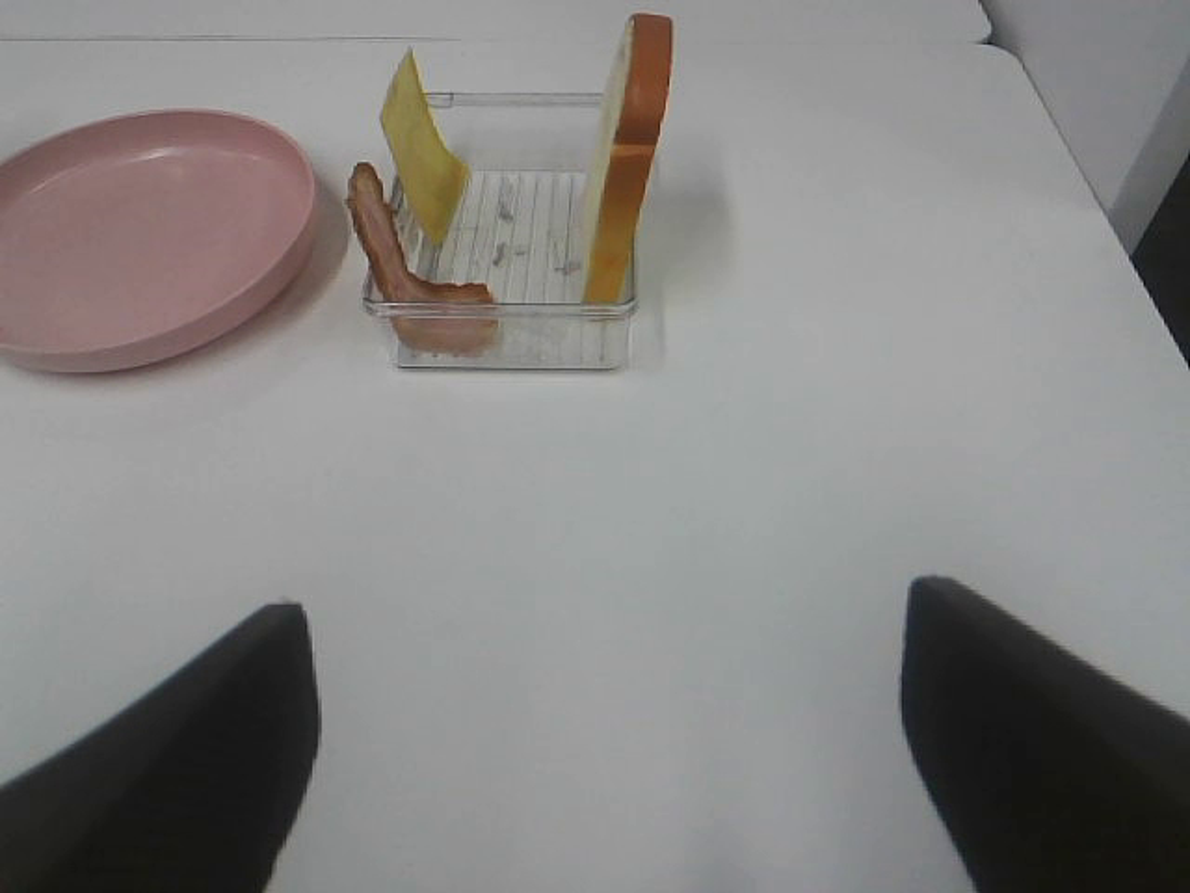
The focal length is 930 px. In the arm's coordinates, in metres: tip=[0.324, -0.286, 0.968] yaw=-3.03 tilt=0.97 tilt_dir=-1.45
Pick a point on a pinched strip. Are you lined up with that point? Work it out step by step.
Pinched strip: at (460, 335)
Spot straight below the gripper: below the image
Gap right in the image ≈ -0.062 m
Gap up in the image ≈ 0.252 m
Image right, in the arm's axes = (cos(yaw), sin(yaw)) = (cos(-3.03), sin(-3.03)) = (-0.994, -0.111)
Image up, in the arm's axes = (-sin(yaw), cos(yaw)) = (0.111, -0.994)
Move = gap right × image right + gap up × image up = -0.062 × (-0.994, -0.111) + 0.252 × (0.111, -0.994) = (0.090, -0.244) m
Goal = tip + move = (0.324, -0.286) + (0.090, -0.244) = (0.414, -0.530) m
Length of the move = √(0.090² + (-0.244)²) = 0.260 m
Lined up (within 0.02 m)? 0.260 ≥ 0.02, so no
